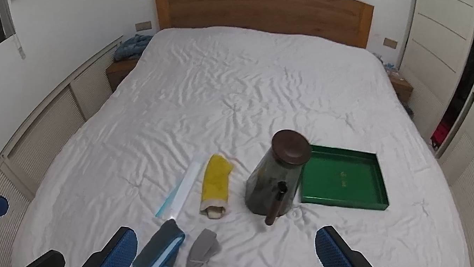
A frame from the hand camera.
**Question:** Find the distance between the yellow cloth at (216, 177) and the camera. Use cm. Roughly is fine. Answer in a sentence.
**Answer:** The camera is separated from the yellow cloth at (216, 177) by 54 cm.

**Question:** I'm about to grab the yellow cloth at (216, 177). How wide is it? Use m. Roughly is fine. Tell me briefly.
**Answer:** The yellow cloth at (216, 177) is roughly 0.06 m across.

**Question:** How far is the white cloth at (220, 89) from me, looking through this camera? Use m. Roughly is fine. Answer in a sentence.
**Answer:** Looking through the camera, the white cloth at (220, 89) is about 0.88 m away.

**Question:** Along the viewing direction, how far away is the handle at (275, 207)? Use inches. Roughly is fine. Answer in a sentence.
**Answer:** The distance from the camera to the handle at (275, 207) is 16 in.

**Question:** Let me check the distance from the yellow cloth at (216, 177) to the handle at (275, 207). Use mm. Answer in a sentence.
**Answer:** Measured point to point, the yellow cloth at (216, 177) and the handle at (275, 207) are 186 mm apart.

